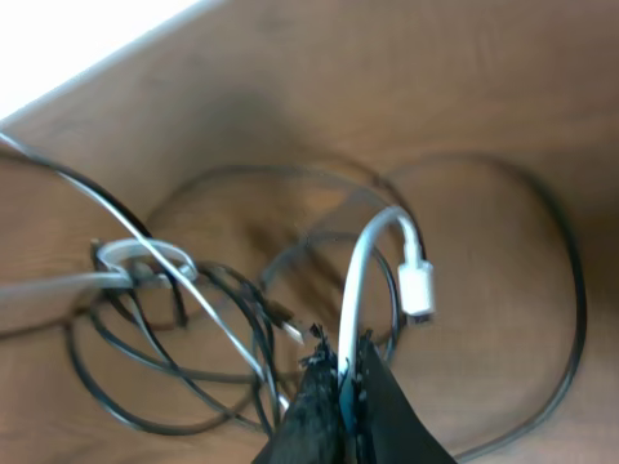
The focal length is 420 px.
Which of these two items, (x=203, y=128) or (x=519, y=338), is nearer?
(x=519, y=338)

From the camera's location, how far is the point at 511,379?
22.3 centimetres

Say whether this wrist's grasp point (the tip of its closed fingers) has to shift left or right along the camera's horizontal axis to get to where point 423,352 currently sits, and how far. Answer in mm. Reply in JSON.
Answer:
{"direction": "right", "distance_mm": 65}

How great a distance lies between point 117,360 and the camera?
0.411 meters

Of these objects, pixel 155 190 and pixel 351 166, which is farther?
pixel 155 190

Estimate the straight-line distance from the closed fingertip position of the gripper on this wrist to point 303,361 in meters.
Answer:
0.196

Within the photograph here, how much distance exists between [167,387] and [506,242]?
0.296 meters

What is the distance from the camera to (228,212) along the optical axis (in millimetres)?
395

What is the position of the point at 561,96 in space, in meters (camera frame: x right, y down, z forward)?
(0.163, -0.088, 0.259)

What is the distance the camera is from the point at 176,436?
1.120 ft

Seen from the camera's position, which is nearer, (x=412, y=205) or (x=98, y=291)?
(x=412, y=205)

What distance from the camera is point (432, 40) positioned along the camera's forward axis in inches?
13.04

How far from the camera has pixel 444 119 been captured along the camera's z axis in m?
0.301

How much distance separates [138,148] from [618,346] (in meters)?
0.513

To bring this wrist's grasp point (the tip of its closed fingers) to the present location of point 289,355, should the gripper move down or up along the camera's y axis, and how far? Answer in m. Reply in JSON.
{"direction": "down", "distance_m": 0.056}

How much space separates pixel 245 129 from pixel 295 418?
1.259ft

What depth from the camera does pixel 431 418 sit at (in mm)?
240

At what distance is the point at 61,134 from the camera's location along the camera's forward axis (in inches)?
26.05

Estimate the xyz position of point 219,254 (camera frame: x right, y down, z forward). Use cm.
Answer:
(-8.0, 2.0, 38.3)

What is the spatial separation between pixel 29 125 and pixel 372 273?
2.394 ft

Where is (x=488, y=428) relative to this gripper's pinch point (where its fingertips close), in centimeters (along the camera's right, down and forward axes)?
(9.2, 7.3, 12.7)

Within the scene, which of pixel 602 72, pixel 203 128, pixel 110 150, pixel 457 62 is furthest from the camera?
pixel 110 150

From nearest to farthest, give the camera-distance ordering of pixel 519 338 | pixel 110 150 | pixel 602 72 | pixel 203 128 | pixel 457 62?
1. pixel 519 338
2. pixel 602 72
3. pixel 457 62
4. pixel 203 128
5. pixel 110 150

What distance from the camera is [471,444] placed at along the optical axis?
0.224 metres

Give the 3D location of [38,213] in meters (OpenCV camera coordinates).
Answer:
(-0.383, -0.027, 0.611)

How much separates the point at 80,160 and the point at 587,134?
1.975 ft

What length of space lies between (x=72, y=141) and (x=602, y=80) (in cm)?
65.4
